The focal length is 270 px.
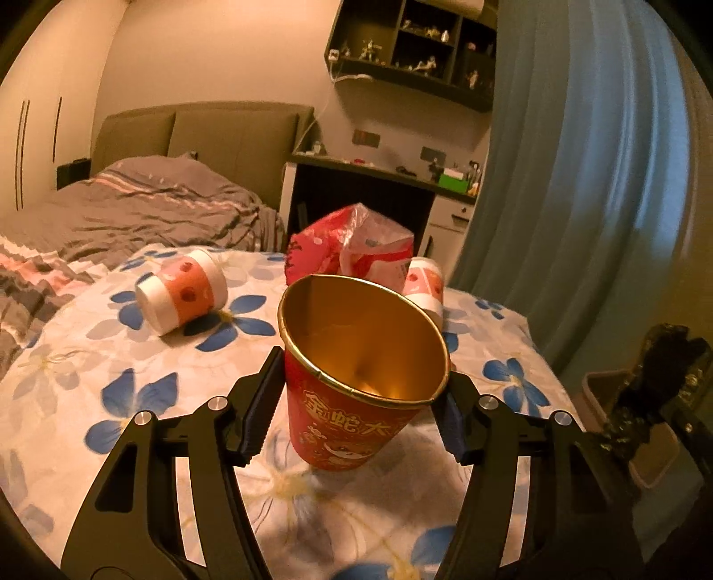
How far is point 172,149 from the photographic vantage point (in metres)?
1.286

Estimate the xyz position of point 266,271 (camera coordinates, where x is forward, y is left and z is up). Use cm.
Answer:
(36.7, 12.1, 1.9)

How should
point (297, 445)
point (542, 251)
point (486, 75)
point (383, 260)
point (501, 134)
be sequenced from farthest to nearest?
point (486, 75), point (501, 134), point (542, 251), point (383, 260), point (297, 445)

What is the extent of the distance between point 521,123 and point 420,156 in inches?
33.31

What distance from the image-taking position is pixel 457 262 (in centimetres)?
128.3

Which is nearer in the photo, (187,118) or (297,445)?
(297,445)

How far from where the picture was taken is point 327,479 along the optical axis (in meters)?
0.132

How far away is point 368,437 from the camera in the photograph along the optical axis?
3.57 inches

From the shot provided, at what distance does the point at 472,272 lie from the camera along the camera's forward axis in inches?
44.86

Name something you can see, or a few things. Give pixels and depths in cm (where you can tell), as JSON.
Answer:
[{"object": "red plastic bag", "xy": [352, 246], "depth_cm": 19.6}, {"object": "big red cup", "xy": [357, 379]}, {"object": "flowered bedspread", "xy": [112, 379]}]

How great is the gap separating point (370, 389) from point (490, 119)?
1.983m

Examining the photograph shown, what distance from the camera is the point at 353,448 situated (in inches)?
3.85

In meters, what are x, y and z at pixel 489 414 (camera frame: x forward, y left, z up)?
(0.068, -0.041, -0.039)

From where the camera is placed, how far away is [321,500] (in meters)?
0.118

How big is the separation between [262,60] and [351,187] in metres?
1.114

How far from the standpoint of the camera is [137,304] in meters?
0.233

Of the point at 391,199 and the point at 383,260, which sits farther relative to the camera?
the point at 391,199

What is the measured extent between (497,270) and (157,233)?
1.224m
